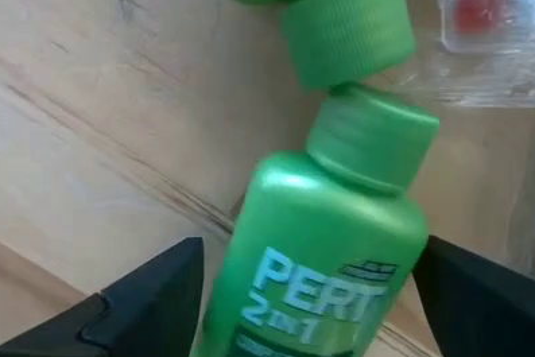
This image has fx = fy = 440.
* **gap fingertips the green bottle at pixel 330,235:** 30 millimetres.
